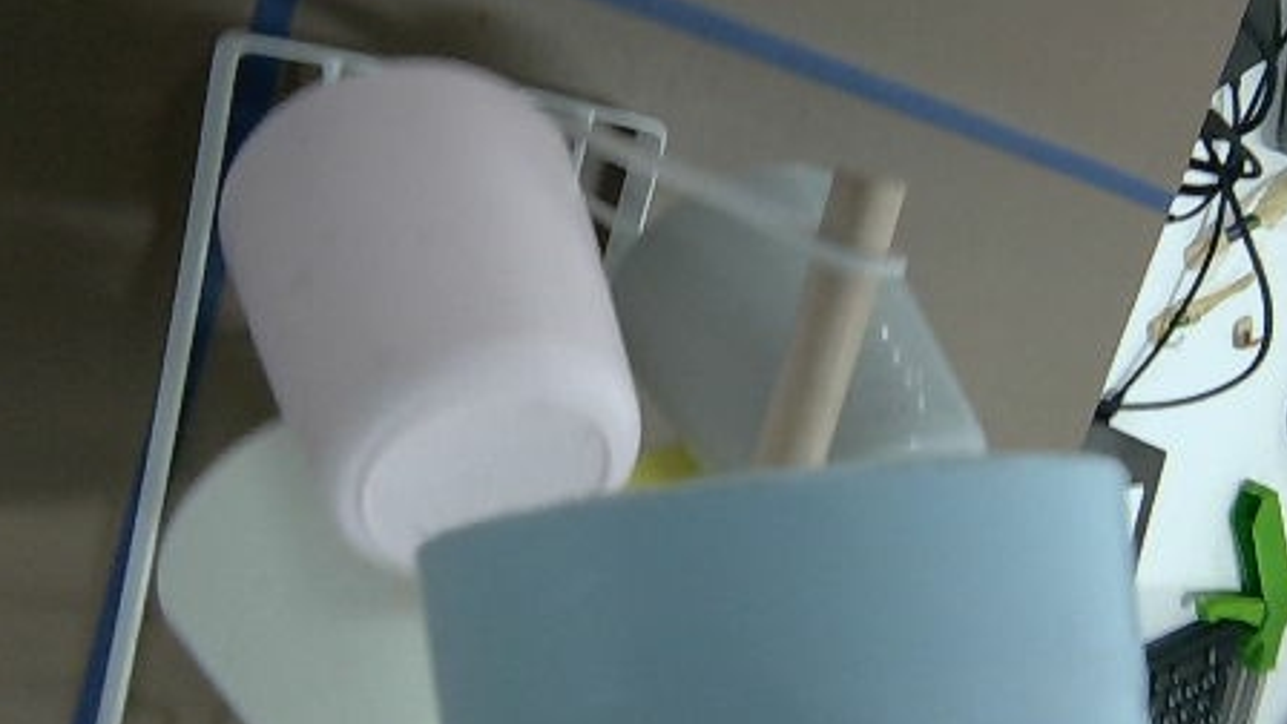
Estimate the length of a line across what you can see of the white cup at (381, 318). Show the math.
Real size ~ 6.4 cm
Endpoints: (263, 358), (595, 247)
Apparent size = sqrt((595 - 263)**2 + (358 - 247)**2) = 350 px
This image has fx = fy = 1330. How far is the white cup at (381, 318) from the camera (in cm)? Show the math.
Depth = focal length * real size / apparent size = 1330 * 6.4 / 350 = 24.3 cm
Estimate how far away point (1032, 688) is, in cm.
10.7
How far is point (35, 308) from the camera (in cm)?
33.8
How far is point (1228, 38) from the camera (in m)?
0.56
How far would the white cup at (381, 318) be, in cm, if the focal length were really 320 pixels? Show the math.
Depth = focal length * real size / apparent size = 320 * 6.4 / 350 = 5.9 cm
